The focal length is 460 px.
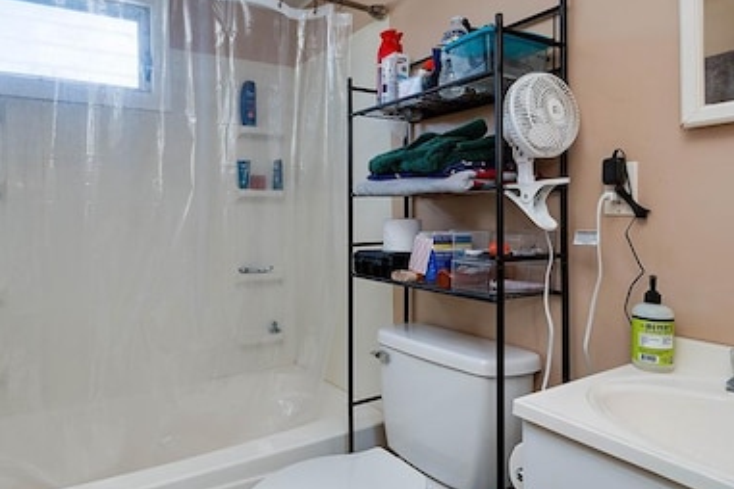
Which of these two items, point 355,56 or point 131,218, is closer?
point 131,218

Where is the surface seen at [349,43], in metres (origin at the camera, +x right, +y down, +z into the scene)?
(-0.09, -0.87, 1.92)

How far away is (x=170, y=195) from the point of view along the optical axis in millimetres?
1617

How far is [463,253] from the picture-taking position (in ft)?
4.49

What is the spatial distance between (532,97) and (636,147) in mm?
267

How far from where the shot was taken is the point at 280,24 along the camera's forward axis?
1796 mm

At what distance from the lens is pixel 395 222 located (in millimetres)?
1602

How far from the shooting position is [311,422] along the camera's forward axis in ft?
5.96

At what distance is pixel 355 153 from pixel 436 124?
0.42 metres

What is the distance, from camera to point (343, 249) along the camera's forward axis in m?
1.97

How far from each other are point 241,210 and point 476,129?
991mm

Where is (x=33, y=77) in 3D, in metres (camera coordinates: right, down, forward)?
(-1.07, -0.54, 1.31)

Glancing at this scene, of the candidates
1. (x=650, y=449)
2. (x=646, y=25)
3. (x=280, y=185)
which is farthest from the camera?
(x=280, y=185)

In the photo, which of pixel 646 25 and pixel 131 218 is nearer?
pixel 646 25

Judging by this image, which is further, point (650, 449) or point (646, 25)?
point (646, 25)

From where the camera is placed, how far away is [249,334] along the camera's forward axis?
76.2 inches

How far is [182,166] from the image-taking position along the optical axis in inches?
63.9

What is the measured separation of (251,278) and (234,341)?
0.27m

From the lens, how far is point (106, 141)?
4.84 feet

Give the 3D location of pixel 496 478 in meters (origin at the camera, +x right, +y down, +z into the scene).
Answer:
(0.32, 0.60, 1.30)

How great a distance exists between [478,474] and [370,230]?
980 mm

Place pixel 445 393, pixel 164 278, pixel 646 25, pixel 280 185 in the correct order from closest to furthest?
1. pixel 646 25
2. pixel 445 393
3. pixel 164 278
4. pixel 280 185

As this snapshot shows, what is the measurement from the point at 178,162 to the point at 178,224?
231 mm
